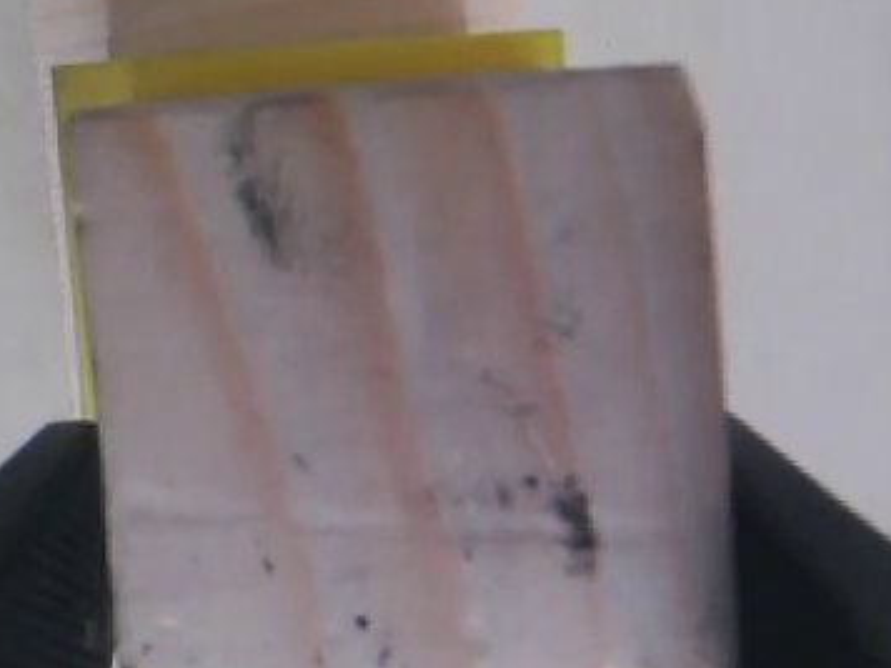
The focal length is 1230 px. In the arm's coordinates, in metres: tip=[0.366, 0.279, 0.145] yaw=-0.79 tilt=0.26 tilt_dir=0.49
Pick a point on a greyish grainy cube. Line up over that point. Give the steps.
Greyish grainy cube: pixel (404, 401)
Where the gripper would land: (391, 513)
Error right in the picture ≈ -0.001 m
Error up in the picture ≈ 0.016 m
Picture right, in the arm's axes = (cos(yaw), sin(yaw)) = (cos(-0.79), sin(-0.79)) = (0.704, -0.710)
Picture up, in the arm's axes = (-sin(yaw), cos(yaw)) = (0.710, 0.704)
Move = error right × picture right + error up × picture up = -0.001 × (0.704, -0.710) + 0.016 × (0.710, 0.704) = (0.011, 0.012) m
New position = tip + move = (0.366, 0.279) + (0.011, 0.012) = (0.377, 0.291) m
Length of the move = √(0.011² + 0.012²) = 0.016 m
Lined up before the move (within 0.02 m)? 0.016 < 0.02, so yes
